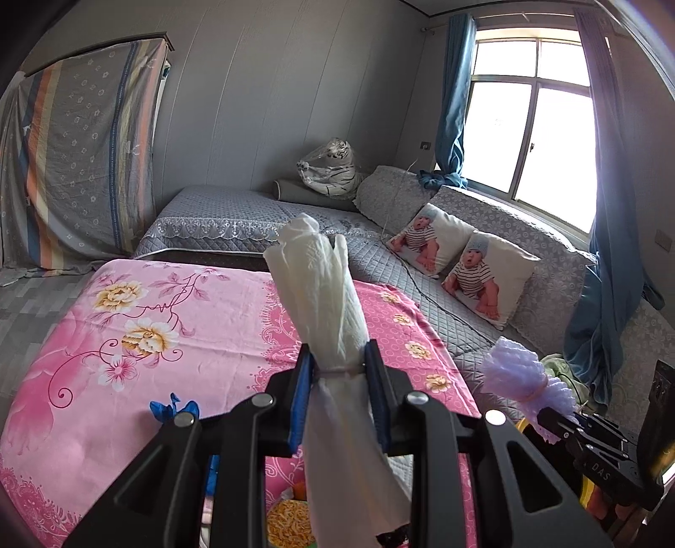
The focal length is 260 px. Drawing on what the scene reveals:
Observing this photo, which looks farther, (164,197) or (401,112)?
(401,112)

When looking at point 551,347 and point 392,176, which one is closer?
point 551,347

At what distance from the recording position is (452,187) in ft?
4.973

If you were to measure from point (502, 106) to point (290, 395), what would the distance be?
2.373 meters

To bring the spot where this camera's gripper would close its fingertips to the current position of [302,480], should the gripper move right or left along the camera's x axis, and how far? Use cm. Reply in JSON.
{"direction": "left", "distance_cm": 3.6}

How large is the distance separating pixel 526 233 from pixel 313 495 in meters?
1.409

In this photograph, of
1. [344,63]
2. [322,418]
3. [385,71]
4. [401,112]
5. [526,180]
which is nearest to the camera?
[322,418]

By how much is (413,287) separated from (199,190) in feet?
5.495

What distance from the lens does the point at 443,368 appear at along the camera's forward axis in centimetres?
41.8

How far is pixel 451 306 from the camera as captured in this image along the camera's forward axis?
3.236 ft

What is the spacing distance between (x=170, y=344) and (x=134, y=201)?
1.583m

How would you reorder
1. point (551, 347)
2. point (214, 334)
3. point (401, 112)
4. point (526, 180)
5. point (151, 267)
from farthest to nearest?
1. point (401, 112)
2. point (526, 180)
3. point (551, 347)
4. point (151, 267)
5. point (214, 334)

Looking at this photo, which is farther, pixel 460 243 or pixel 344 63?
pixel 344 63

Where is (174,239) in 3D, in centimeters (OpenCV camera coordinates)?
(-82.4, -23.7, 110.4)

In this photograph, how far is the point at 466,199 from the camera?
1388mm

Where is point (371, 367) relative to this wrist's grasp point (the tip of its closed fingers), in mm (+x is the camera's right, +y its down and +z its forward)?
(13, -3, -33)

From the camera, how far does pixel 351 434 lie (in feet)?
0.264

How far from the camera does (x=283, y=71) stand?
157.8cm

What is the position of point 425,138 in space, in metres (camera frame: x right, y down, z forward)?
(0.805, -1.363, 2.007)

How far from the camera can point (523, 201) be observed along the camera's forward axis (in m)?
1.414

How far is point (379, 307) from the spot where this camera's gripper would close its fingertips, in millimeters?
416

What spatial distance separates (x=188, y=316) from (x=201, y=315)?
0.022 metres

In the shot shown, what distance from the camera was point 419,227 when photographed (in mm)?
1366

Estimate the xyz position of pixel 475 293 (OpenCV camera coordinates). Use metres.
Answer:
(0.601, 0.028, 1.025)

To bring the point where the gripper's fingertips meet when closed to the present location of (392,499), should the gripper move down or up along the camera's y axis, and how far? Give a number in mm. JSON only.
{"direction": "down", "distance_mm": 32}

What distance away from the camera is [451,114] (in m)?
1.497

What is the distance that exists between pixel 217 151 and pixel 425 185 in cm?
165.2
